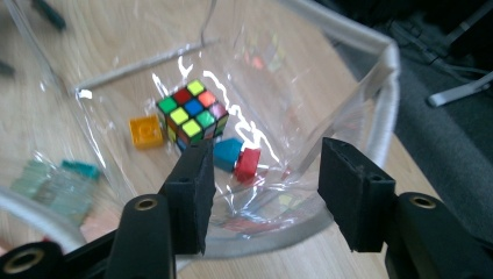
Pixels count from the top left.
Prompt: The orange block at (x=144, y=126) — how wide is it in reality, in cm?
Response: 3.1 cm

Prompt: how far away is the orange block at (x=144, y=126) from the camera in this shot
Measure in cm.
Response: 28.6 cm

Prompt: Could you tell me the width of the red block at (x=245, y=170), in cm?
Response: 2.1 cm

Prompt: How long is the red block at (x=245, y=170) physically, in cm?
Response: 4.0 cm

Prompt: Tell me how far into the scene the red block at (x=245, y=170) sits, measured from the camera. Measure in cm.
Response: 27.7 cm

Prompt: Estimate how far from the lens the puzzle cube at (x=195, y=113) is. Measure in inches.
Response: 10.4 in

